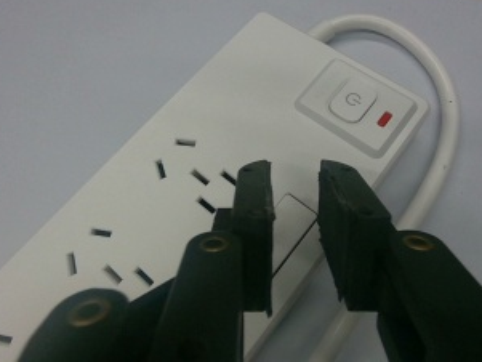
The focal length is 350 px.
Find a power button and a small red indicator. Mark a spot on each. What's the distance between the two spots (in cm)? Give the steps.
Power button: at (353, 101), depth: about 12.9 cm
Small red indicator: at (385, 117), depth: about 12.6 cm
Offset in the image plane: about 1.3 cm
Depth offset = 12.9 - 12.6 = 0.3 cm
Distance = sqrt(offset in the image plane^2 + depth offset^2) = sqrt(1.3^2 + 0.3^2) = 1.3 cm
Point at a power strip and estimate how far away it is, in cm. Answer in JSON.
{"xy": [282, 103], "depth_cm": 13.4}
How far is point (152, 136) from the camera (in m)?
0.135
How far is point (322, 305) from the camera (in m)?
0.129
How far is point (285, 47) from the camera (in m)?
0.144
